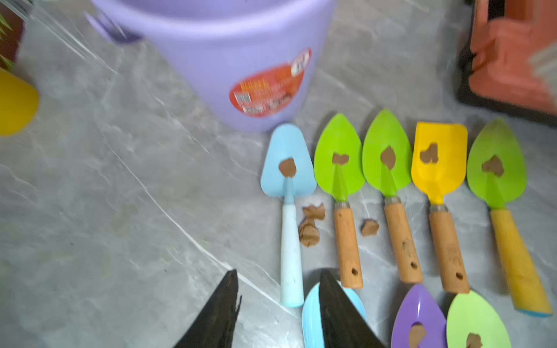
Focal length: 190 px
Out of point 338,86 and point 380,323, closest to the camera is point 380,323.
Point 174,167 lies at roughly 275 millimeters from the camera.
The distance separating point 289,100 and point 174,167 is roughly 182 millimeters.
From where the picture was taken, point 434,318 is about 212 millimeters away.
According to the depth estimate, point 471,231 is 243 millimeters from the camera.
